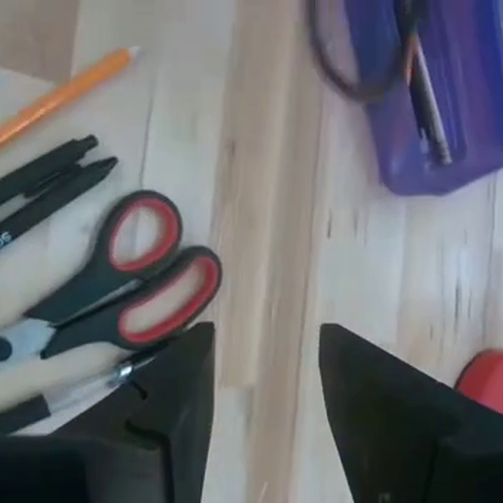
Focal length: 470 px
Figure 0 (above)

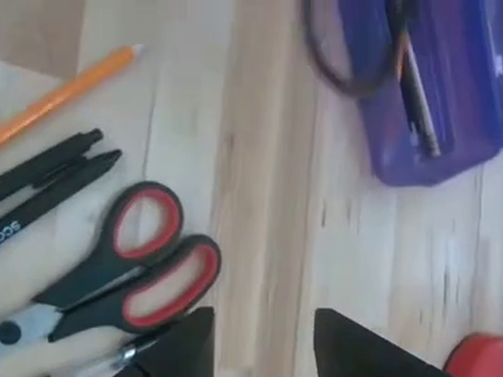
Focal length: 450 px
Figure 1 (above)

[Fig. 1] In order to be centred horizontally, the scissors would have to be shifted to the right.
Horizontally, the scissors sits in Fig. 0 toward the left.
